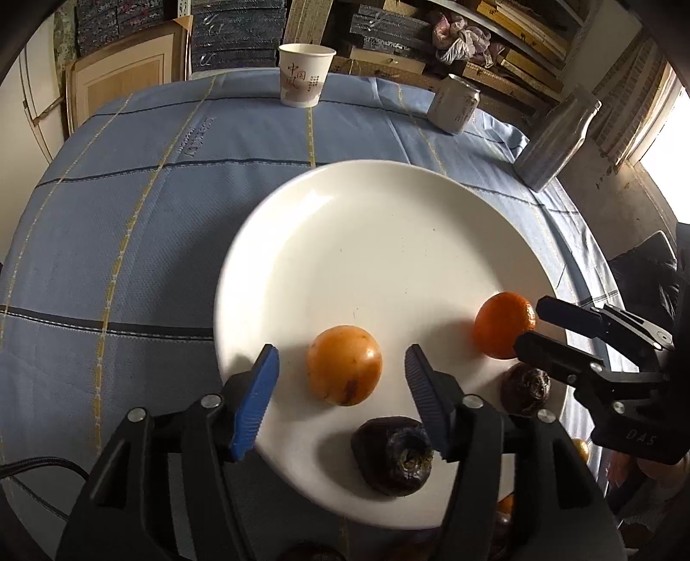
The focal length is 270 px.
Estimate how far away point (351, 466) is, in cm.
11.2
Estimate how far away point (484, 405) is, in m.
0.071
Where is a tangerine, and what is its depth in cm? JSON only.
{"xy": [502, 324], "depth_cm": 14.7}
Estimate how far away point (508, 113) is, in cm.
100.1
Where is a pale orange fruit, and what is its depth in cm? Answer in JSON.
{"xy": [343, 365], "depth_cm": 11.7}
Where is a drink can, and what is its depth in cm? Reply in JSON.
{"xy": [454, 108], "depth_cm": 29.9}
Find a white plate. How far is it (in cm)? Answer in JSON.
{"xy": [367, 241], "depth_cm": 19.0}
